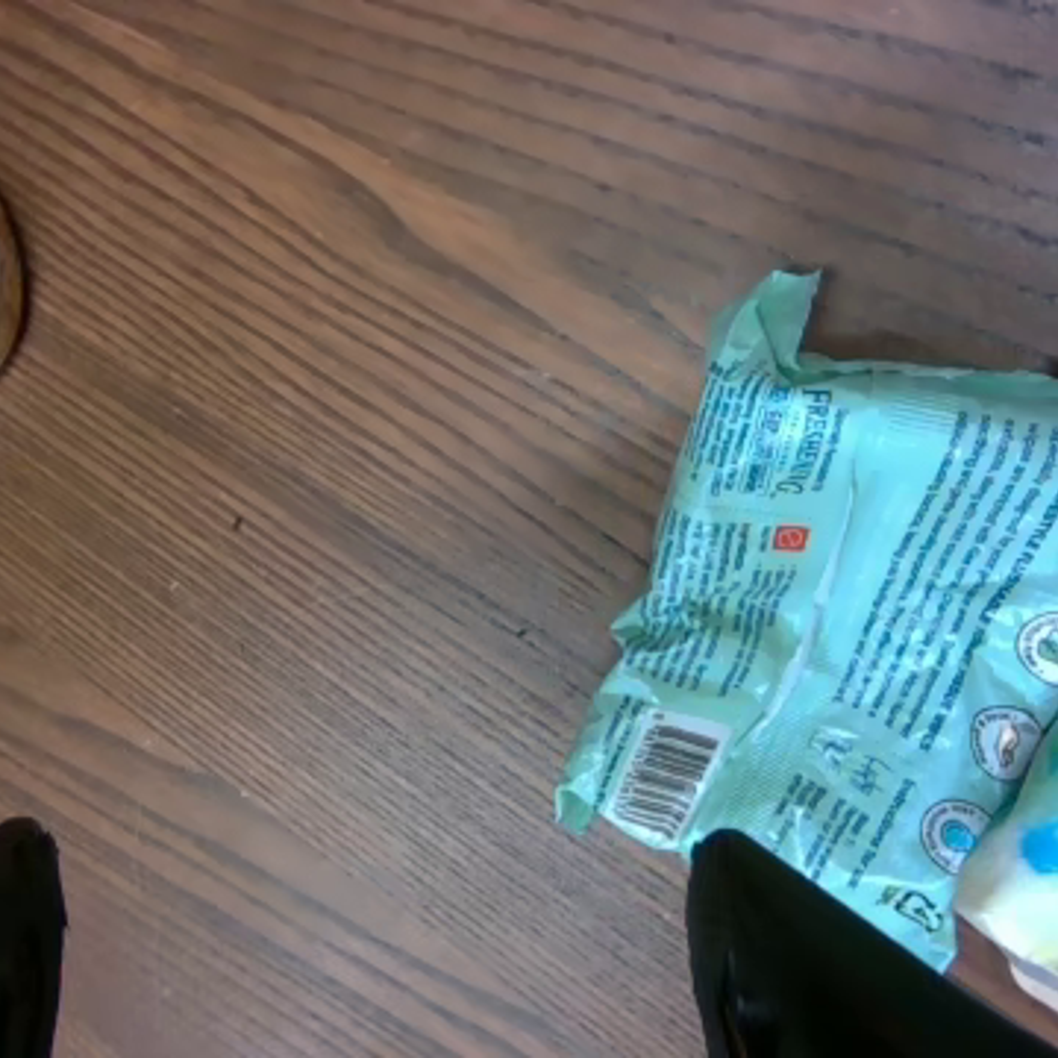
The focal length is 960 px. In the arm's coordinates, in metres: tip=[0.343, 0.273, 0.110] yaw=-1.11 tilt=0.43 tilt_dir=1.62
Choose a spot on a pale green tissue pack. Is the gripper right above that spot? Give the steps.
Pale green tissue pack: pixel (912, 515)
Where the gripper would land: (618, 563)
Error right in the image ≈ 0.050 m
Error up in the image ≈ 0.023 m
Image right, in the arm's axes = (cos(yaw), sin(yaw)) = (cos(-1.11), sin(-1.11)) = (0.445, -0.896)
Image up, in the arm's axes = (-sin(yaw), cos(yaw)) = (0.896, 0.445)
Move = error right · image right + error up · image up = 0.050 · (0.445, -0.896) + 0.023 · (0.896, 0.445) = (0.043, -0.035) m
Goal = tip + move = (0.343, 0.273) + (0.043, -0.035) = (0.386, 0.238) m
Distance to move = √(0.043² + (-0.035)²) = 0.055 m
Lined up (within 0.02 m)? 0.055 ≥ 0.02, so no
